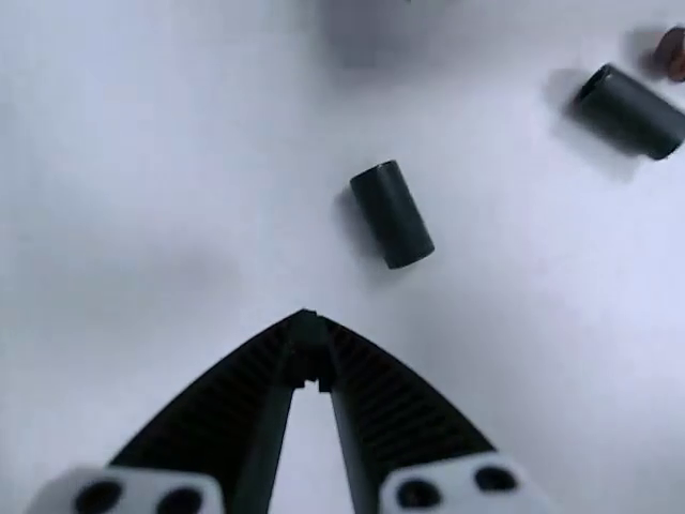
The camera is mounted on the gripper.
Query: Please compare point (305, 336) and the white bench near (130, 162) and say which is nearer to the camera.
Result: Point (305, 336).
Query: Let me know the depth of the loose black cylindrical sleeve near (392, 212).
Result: 16.3 centimetres.
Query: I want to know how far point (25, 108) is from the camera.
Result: 17.6 centimetres.
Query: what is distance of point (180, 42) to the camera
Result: 17.6 centimetres.
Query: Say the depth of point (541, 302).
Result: 17.9 centimetres.
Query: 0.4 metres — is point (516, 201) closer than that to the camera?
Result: Yes.
